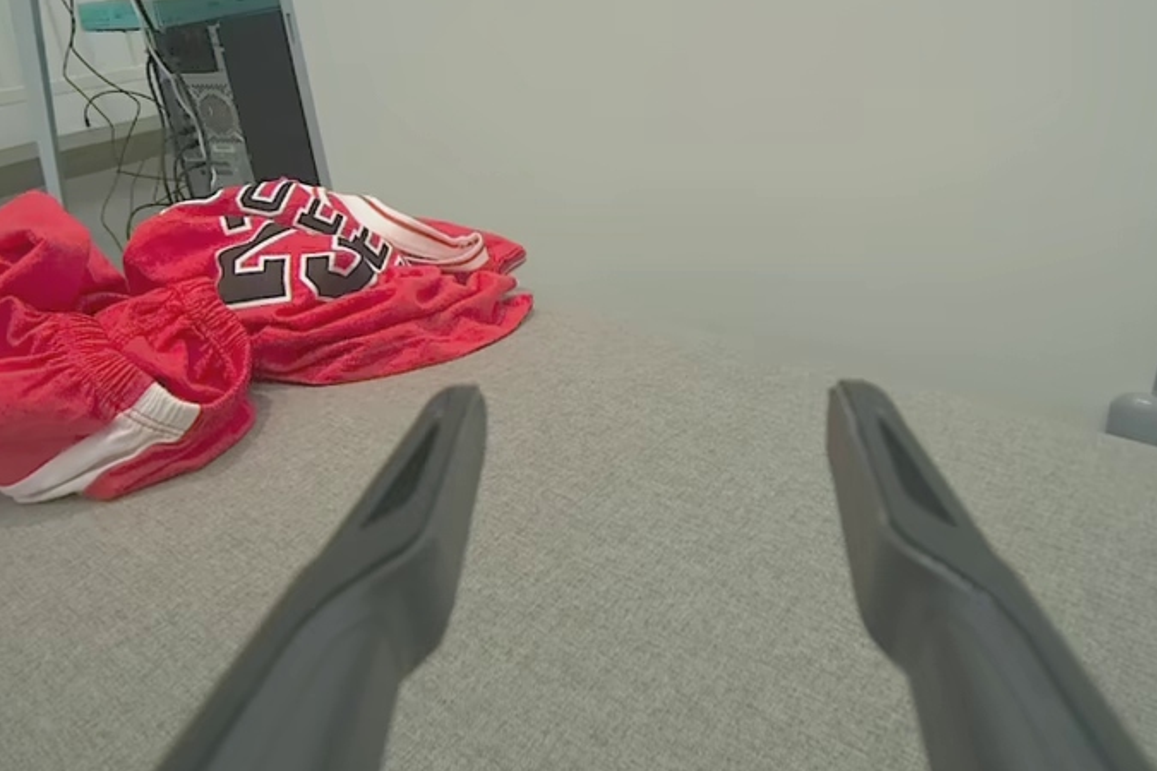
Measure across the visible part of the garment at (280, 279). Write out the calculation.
Actual size ≈ 20.9 cm
Edge pixels: (128, 245), (511, 332)
Size in pixels = √((511 - 128)² + (332 - 245)²) = 393 px
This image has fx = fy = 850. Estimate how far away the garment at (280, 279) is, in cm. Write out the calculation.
Distance = focal length × actual size / size in pixels = 850 × 20.9 / 393 = 45.2 cm
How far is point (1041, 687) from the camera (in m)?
0.065
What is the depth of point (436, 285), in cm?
47.9
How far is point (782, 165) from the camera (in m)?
0.722
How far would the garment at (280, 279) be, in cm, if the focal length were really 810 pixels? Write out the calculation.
Distance = focal length × actual size / size in pixels = 810 × 20.9 / 393 = 43.1 cm
